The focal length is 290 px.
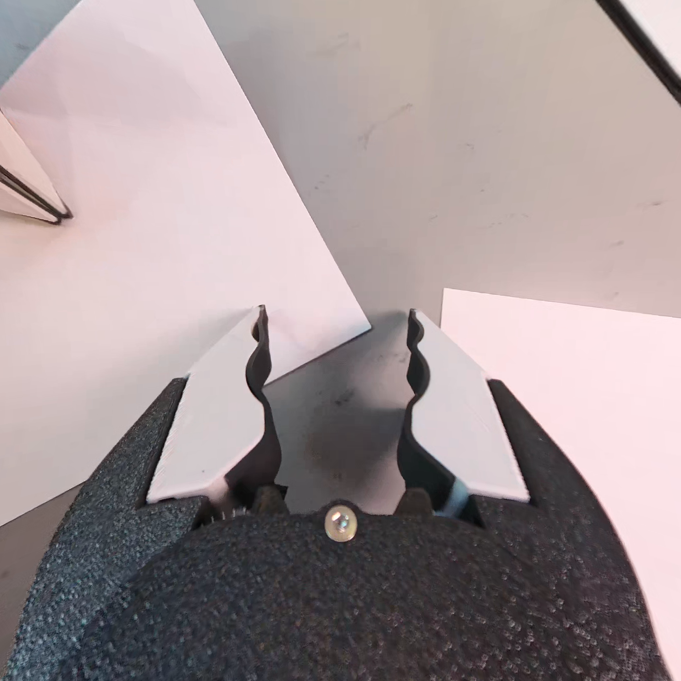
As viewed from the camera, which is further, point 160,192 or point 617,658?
point 160,192

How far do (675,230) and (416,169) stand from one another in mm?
154

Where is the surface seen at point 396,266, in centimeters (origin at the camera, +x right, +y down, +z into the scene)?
(3.2, -4.2, 16.1)

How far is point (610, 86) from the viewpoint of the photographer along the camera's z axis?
17.5cm

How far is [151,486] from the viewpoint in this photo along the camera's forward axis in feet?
0.20

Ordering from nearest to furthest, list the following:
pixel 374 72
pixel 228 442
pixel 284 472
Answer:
pixel 228 442 < pixel 284 472 < pixel 374 72

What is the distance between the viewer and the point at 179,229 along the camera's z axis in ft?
0.53

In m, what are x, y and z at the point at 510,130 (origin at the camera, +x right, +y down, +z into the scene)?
(0.102, -0.125, 0.171)

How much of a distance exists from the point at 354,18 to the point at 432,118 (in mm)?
81

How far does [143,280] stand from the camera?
0.16 metres

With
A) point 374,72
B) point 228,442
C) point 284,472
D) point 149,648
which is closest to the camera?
point 149,648

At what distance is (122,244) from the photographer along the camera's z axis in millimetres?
158

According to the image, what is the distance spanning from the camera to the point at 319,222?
0.533 feet

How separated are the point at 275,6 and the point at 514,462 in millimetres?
271

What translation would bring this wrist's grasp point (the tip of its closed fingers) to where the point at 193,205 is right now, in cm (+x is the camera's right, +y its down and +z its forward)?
(-8.3, -6.2, 0.9)

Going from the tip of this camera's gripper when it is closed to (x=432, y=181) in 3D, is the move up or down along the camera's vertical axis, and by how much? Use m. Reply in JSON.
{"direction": "up", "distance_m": 0.078}

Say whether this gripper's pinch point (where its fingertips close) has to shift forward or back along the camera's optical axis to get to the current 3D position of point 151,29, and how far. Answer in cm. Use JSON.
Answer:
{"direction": "forward", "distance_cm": 2.0}

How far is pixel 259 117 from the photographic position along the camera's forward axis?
0.552 feet

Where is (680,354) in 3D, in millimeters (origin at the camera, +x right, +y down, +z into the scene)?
(188, 8, 158)

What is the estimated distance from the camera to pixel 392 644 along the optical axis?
0.129ft

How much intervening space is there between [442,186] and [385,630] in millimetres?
189

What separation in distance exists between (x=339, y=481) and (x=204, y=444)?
0.316 feet

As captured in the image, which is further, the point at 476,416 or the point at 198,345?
the point at 198,345

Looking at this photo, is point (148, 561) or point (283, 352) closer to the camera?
point (148, 561)

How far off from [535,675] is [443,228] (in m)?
0.17

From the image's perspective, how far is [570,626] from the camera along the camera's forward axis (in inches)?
1.60

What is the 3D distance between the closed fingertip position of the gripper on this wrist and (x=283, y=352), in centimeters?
3.7
